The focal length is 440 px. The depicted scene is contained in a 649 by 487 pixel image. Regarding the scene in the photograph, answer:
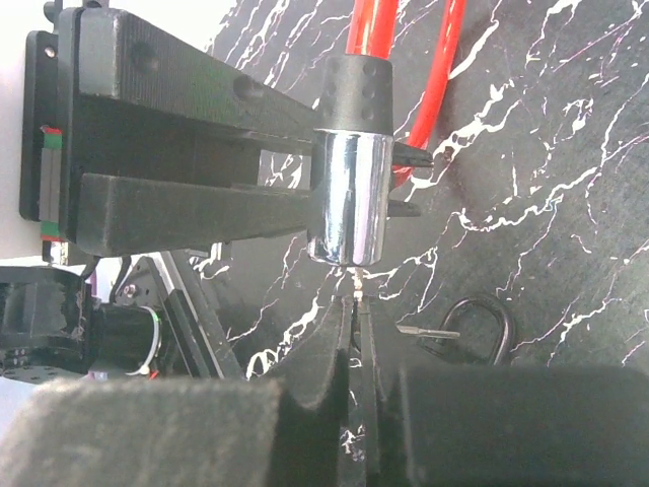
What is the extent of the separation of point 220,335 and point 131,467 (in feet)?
1.21

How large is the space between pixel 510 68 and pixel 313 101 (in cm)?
17.2

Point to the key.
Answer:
(357, 287)

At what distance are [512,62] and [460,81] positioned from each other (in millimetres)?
35

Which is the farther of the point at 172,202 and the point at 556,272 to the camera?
the point at 556,272

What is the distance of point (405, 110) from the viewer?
0.31m

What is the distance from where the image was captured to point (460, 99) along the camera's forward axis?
282 millimetres

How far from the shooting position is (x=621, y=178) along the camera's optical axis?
208 mm

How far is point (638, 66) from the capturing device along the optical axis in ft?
0.70

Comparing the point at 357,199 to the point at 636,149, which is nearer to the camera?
the point at 357,199

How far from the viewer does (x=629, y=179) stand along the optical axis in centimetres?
20.5

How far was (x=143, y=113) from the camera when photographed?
128 millimetres

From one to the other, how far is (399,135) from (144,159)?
0.21m

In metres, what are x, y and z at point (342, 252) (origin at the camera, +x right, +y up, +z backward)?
(0.005, -0.003, -0.128)

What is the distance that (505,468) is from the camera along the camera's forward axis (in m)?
0.03

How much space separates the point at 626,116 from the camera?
21.3cm

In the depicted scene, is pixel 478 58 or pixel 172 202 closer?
pixel 172 202

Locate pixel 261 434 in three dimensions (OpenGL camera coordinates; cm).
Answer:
(-0.5, -1.4, -3.2)
